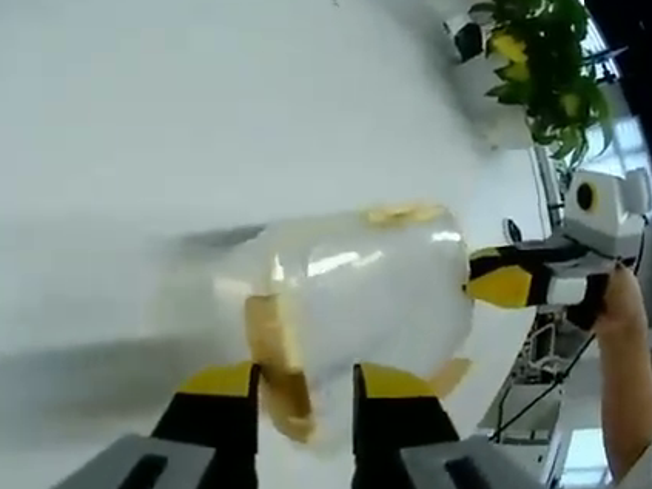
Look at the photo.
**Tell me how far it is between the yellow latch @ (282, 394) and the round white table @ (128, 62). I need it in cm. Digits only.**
18.6

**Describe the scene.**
A gripper with black and yellow fingers reaches toward a clear container with yellowish latches on a white surface. A second gripper, with a person's arm beside it, is at the container's other end. A leafy plant stands near the top right.

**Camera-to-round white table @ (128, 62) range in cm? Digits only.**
13.8

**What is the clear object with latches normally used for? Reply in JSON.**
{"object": "clear container with latches", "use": "storing things"}

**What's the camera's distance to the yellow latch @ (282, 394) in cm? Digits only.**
11.2

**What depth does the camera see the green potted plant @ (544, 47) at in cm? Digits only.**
36.3

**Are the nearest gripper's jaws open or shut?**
The nearest gripper's jaws are open, with a gap between them.

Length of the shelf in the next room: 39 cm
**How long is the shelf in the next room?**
The shelf in the next room is 39 cm long.

